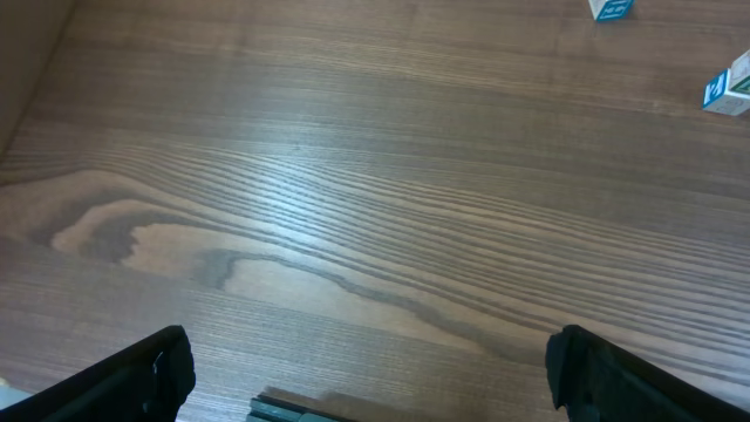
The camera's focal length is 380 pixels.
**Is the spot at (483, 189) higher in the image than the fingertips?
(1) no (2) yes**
2

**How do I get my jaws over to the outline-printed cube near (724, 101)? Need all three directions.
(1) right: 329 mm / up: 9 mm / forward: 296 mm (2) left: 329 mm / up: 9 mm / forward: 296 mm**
1

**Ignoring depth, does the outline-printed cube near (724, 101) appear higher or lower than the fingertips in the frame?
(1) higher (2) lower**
1

